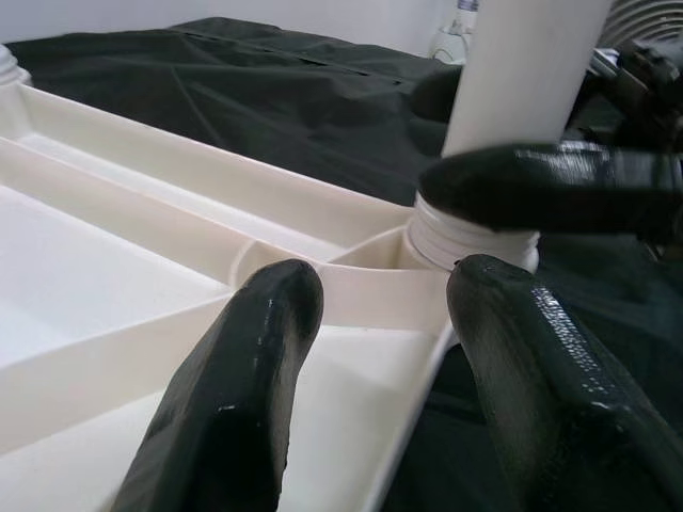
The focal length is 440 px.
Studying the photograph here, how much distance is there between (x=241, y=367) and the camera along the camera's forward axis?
2.44 inches

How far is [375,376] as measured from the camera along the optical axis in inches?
6.29

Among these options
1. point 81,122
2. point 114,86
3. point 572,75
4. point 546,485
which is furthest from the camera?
point 114,86

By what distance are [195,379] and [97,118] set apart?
253 mm

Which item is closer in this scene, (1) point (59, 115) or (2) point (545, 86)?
(2) point (545, 86)

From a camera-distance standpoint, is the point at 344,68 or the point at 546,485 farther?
the point at 344,68

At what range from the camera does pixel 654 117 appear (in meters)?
0.15

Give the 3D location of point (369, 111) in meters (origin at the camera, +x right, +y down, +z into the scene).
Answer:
(0.022, -0.132, 0.394)

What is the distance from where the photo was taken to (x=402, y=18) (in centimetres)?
86.1

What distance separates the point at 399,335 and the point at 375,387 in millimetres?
31

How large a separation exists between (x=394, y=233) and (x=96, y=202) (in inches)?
6.15

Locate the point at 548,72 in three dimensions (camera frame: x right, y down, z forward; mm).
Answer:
(64, -58, 135)

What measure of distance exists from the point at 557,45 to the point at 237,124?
0.28 meters

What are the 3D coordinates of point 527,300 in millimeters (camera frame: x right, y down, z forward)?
(30, 7, 71)

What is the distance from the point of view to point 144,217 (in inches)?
8.38

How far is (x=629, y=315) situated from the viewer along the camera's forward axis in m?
0.21

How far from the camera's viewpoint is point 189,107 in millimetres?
370

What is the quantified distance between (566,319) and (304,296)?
0.159 feet

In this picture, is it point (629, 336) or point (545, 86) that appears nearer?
point (545, 86)

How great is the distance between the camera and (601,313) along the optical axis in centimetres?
21.2

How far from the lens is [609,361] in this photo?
60 mm

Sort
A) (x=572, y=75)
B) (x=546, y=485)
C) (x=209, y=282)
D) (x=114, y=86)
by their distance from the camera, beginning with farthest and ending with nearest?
(x=114, y=86)
(x=209, y=282)
(x=572, y=75)
(x=546, y=485)

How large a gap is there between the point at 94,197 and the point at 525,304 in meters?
0.22
